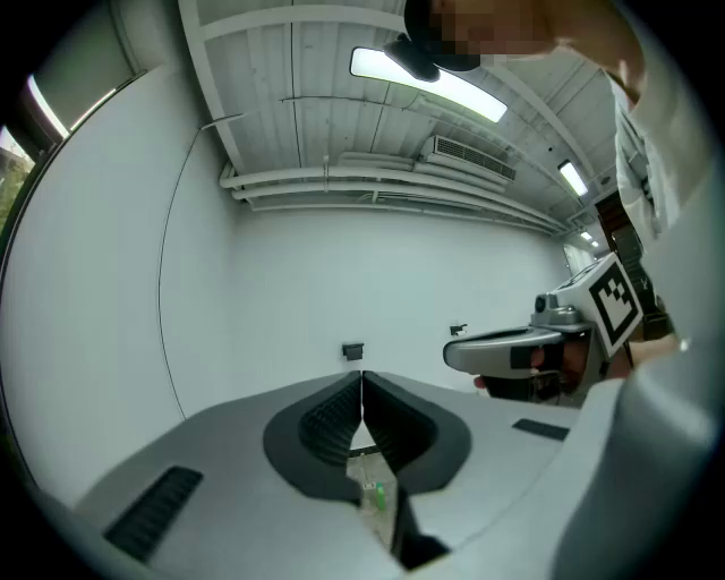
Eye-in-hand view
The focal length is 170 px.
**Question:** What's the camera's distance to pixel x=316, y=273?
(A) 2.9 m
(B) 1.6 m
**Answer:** B

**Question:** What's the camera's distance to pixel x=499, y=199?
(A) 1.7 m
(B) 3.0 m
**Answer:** A

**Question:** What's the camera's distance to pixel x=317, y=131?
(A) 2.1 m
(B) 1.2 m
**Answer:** B

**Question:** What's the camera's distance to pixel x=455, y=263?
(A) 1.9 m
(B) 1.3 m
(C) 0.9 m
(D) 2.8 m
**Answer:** A

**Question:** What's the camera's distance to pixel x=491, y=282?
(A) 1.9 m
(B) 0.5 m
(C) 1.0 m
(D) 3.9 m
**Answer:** A

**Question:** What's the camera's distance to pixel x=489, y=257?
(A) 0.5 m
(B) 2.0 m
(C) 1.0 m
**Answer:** B

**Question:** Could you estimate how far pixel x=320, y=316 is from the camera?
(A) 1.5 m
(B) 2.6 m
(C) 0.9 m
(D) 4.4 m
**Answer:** A

